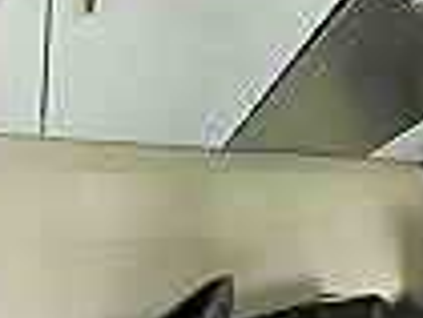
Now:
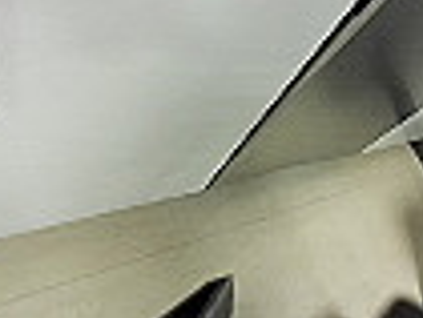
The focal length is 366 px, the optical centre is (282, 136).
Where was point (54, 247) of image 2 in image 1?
[102, 164]
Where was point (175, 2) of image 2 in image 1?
out of view
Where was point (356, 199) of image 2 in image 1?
[358, 196]
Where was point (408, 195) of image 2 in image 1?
[411, 206]
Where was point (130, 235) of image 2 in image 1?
[159, 171]
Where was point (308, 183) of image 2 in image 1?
[316, 171]
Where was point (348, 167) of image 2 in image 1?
[357, 168]
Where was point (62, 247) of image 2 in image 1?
[107, 165]
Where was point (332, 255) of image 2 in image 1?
[323, 235]
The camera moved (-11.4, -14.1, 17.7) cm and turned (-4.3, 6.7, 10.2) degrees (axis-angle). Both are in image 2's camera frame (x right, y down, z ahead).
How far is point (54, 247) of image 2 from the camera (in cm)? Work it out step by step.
Match in image 1: (102, 164)
Lens distortion: small
Corrected for the turn = (102, 164) rotated by (4.3, -6.7, -10.2) degrees = (53, 175)
Shift in y = 175 - 247 = -72 px
Pixels from centre = 175 - 136 = 39 px
Depth = (focal length * move down - pixels from centre * move ahead) / shift = (366 * (-14.1) - 39 * 17.7) / (-72) = (-5160.6 - 690.3) / (-72) = -5850.9 / (-72) = 81.3 cm
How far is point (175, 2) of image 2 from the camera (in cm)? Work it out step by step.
Match in image 1: out of view, so can't triangulate
Depth ≈ 37.7 cm
